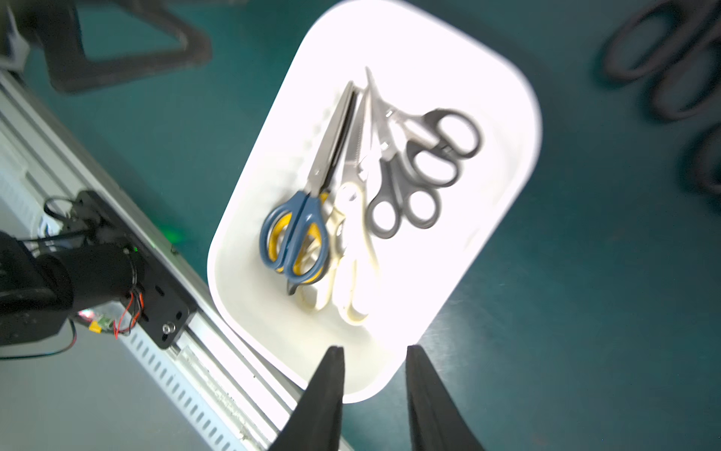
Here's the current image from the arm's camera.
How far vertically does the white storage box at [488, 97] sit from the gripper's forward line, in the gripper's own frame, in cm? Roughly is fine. Up 8 centimeters
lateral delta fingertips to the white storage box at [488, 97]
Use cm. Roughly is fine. Right 9 centimeters
